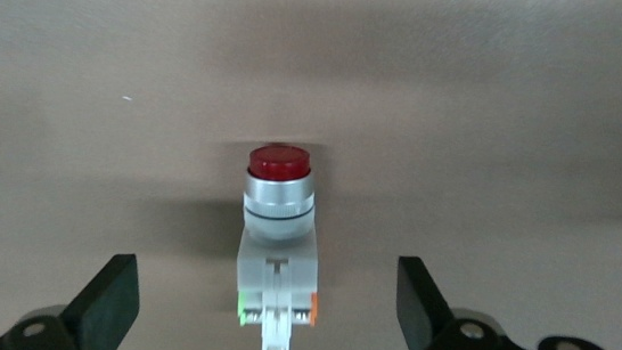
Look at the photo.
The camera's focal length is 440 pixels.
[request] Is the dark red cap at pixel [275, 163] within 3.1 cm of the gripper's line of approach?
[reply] No
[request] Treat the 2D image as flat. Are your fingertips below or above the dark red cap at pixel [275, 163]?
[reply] Below
